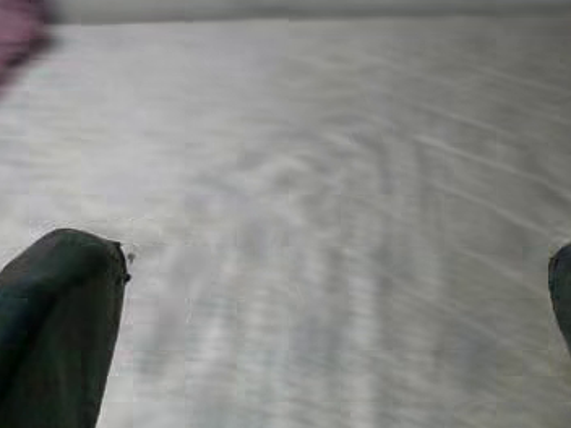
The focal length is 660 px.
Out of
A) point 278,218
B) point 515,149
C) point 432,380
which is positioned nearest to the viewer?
point 432,380

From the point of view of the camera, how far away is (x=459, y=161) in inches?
35.93

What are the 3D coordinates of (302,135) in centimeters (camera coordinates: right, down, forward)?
(2.6, -11.8, 100.1)

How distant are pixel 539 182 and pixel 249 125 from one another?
437 mm

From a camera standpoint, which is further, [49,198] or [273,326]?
[49,198]

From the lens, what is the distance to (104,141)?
3.365 feet

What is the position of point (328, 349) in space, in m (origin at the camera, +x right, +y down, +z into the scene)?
(0.042, 0.132, 0.644)

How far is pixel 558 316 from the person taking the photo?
105 millimetres

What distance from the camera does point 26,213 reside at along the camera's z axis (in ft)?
2.874

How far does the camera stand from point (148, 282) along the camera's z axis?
744mm

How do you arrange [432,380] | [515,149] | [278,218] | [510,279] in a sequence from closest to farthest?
[432,380] → [510,279] → [278,218] → [515,149]

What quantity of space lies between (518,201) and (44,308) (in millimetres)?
821

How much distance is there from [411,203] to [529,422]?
0.339 metres

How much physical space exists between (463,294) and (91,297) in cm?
65.3

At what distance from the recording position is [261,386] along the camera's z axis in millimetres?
610

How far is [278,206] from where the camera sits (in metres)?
0.850

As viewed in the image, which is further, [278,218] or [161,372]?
[278,218]

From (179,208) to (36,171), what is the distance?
25.2cm

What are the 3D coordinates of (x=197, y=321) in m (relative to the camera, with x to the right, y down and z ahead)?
(-0.091, 0.112, 0.687)

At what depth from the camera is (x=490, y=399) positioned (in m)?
0.585

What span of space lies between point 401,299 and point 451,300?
0.052 meters

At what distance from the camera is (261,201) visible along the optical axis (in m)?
0.862
